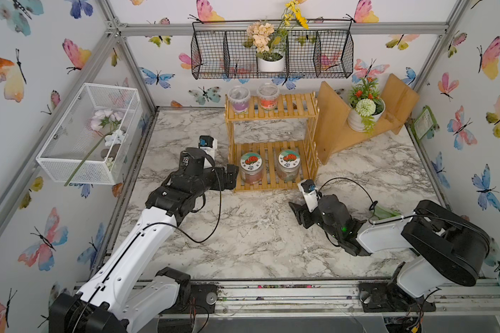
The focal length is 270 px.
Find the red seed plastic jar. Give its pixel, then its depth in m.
(268, 93), 0.805 m
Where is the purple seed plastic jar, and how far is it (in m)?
(239, 95), 0.801 m
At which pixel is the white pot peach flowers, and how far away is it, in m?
(270, 59), 0.945 m
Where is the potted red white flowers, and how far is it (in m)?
(367, 108), 0.921 m
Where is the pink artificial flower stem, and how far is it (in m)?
(105, 121), 0.762 m
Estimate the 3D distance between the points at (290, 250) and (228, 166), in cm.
35.2
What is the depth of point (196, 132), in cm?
114.8
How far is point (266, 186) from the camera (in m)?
0.960
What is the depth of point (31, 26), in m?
0.657
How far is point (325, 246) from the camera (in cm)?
84.9
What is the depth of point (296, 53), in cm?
101.3
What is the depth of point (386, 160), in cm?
105.3
